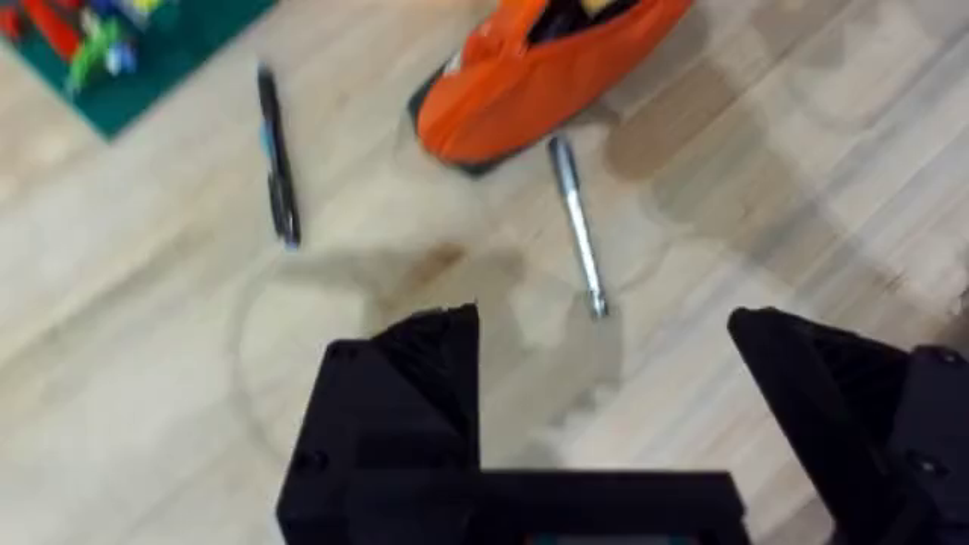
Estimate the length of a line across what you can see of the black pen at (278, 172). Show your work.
True span ≈ 13.4 cm
Edge pixels: (260, 65), (291, 249)
Apparent span = √((291 − 260)² + (249 − 65)²) = 187 px
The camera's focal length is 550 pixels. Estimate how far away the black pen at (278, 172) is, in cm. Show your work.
Depth = focal length × true span / apparent span = 550 × 13.4 / 187 = 39.4 cm
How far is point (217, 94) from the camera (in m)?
0.392
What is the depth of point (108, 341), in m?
0.371
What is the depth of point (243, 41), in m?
0.397
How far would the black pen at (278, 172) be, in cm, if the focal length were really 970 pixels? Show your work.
Depth = focal length × true span / apparent span = 970 × 13.4 / 187 = 69.5 cm
